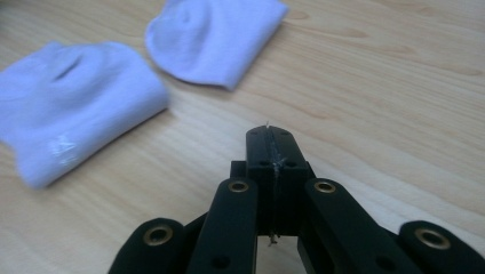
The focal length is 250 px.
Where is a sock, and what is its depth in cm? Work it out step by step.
Location: (209, 34)
Opposite edges: (146, 45), (263, 45)
Span in the image = 263 - 146 = 117 px
True span ≈ 8.4 cm
Depth = focal length * true span / span in the image = 250 * 8.4 / 117 = 17.9 cm
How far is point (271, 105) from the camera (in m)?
0.162
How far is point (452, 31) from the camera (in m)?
0.205
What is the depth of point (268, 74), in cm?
17.6
